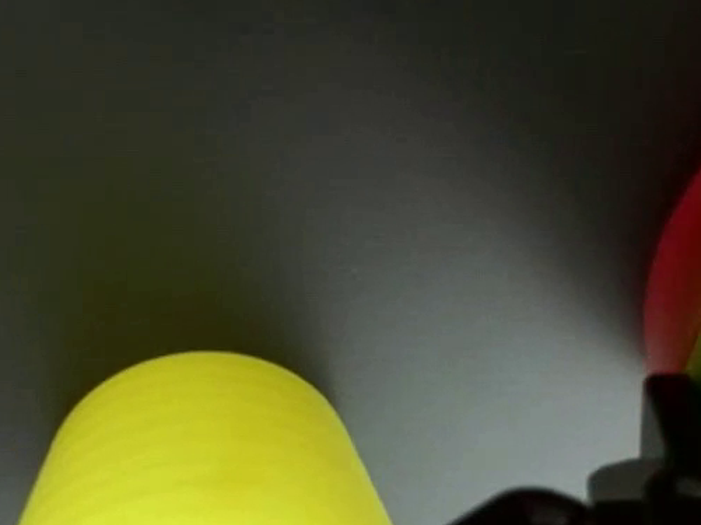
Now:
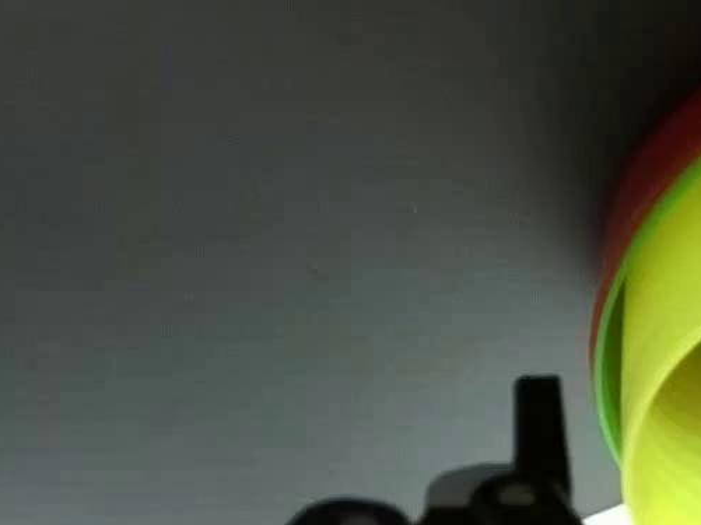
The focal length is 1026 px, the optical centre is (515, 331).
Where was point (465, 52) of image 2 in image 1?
[379, 68]
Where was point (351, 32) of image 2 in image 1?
[228, 72]
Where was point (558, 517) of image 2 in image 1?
on the gripper
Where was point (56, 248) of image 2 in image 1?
out of view
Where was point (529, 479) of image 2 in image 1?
on the gripper
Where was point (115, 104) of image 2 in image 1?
out of view
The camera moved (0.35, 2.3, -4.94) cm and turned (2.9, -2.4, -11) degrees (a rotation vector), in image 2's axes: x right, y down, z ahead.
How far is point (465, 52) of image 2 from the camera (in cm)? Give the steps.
Match in image 1: (379, 68)
Lens distortion: small
With the camera's turn undone = (379, 68) rotated by (-2.9, 2.4, 11) degrees = (470, 107)
Disparity in y = 107 − 52 = 55 px
Pixels from centre = 107 − 331 = -224 px
Depth = (focal length × move down − pixels from centre × move ahead) ÷ disparity = (1026 × 2.3 − (-224) × (-4.94)) ÷ 55 = (2359.8 − 1106.56) ÷ 55 = 1253.24 ÷ 55 = 22.8 cm
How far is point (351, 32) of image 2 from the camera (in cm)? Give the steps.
Match in image 1: (228, 72)
Lens distortion: small
With the camera's turn undone = (228, 72) rotated by (-2.9, 2.4, 11) degrees = (325, 84)
Disparity in y = 84 − 32 = 52 px
Pixels from centre = 84 − 331 = -247 px
Depth = (focal length × move down − pixels from centre × move ahead) ÷ disparity = (1026 × 2.3 − (-247) × (-4.94)) ÷ 52 = (2359.8 − 1220.18) ÷ 52 = 1139.62 ÷ 52 = 21.9 cm
